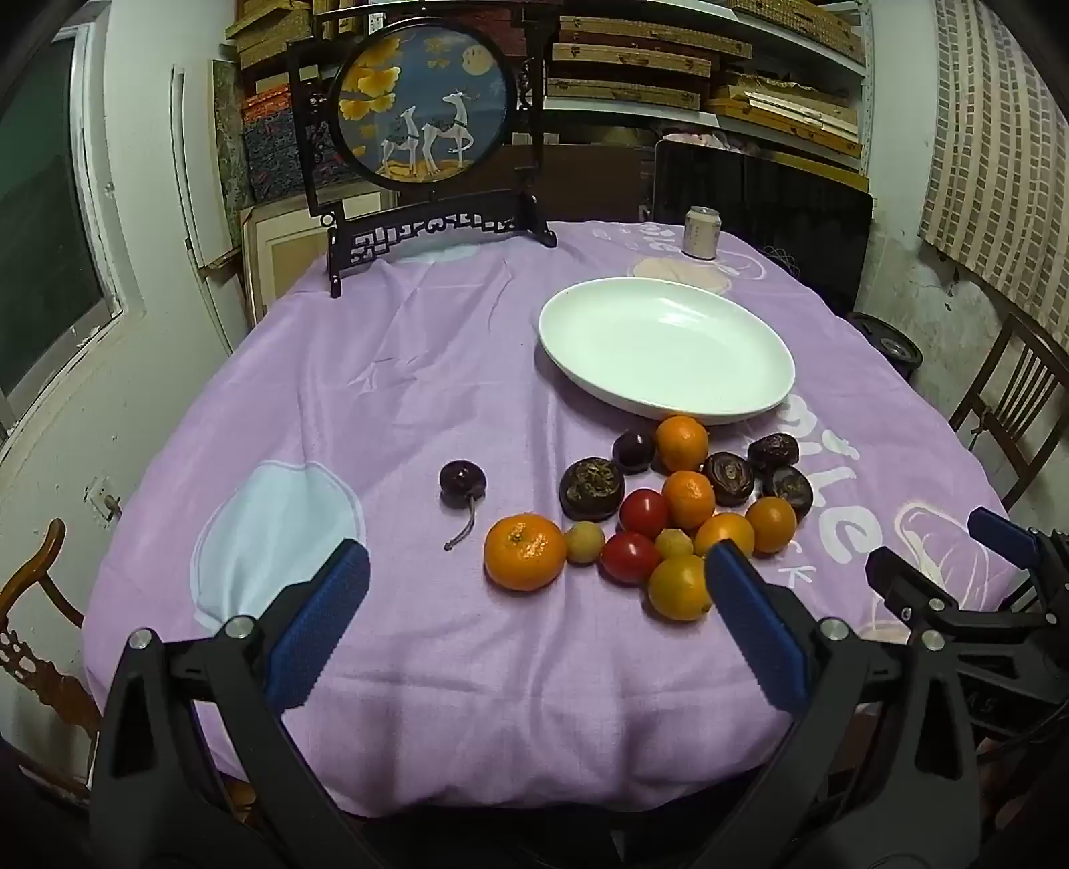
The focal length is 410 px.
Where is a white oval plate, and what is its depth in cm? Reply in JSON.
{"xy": [659, 348], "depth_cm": 40.1}
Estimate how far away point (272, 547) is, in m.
0.223
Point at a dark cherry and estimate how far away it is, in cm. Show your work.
Position in the image: (633, 450)
Edges: (612, 452), (654, 452)
Apparent size = 654 - 612 = 42 px
Physical size: about 2.9 cm
Depth = focal length * physical size / apparent size = 410 * 2.9 / 42 = 28.3 cm
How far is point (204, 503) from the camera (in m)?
0.251
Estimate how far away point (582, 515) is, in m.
0.251
